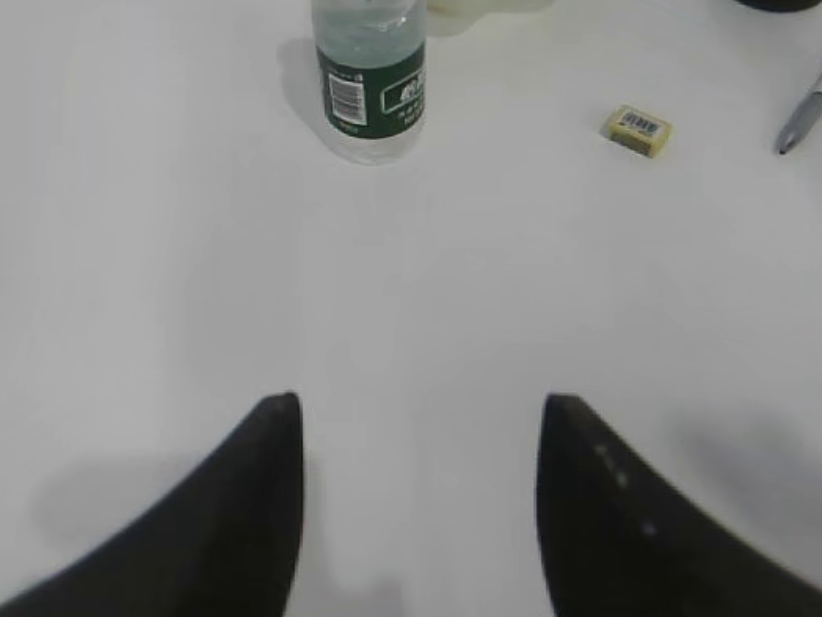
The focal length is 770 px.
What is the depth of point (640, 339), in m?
0.39
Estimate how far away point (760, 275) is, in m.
0.41
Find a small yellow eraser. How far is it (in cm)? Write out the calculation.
Pixel: (632, 129)
Opposite edges: (611, 117), (665, 143)
Apparent size = √((665 - 611)² + (143 - 117)²) = 60 px
True size ≈ 3.4 cm
Distance = focal length × true size / apparent size = 770 × 3.4 / 60 = 43.6 cm
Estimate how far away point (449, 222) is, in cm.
43.1
